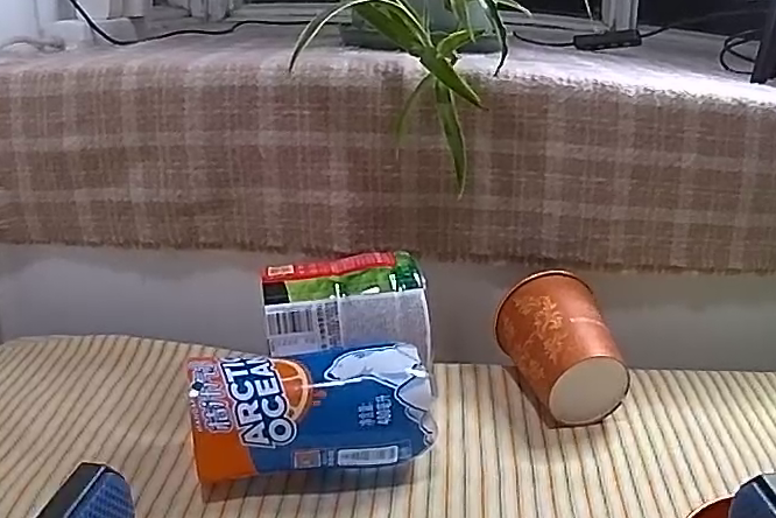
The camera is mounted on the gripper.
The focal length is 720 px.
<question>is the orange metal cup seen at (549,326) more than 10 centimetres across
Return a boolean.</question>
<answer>False</answer>
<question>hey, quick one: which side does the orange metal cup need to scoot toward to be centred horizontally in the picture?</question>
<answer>left</answer>
